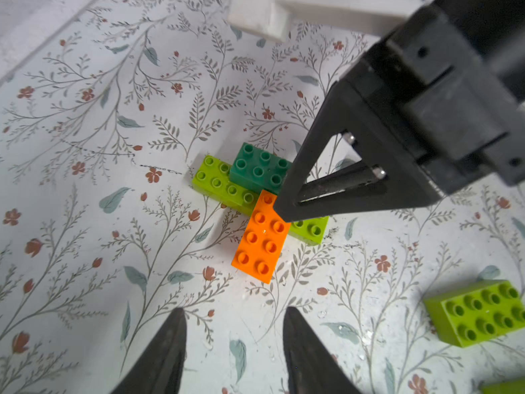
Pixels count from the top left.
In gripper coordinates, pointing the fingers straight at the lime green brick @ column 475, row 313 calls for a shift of 0.187 m to the right and 0.072 m down.
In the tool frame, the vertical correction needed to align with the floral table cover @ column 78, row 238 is 0.048 m down.
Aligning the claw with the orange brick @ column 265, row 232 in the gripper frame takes 0.022 m to the right and 0.021 m down.
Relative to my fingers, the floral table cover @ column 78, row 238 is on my left.
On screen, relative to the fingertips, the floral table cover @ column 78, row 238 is higher.
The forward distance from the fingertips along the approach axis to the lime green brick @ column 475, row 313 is 0.054 m.
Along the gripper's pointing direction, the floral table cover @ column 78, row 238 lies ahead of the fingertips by 0.112 m.
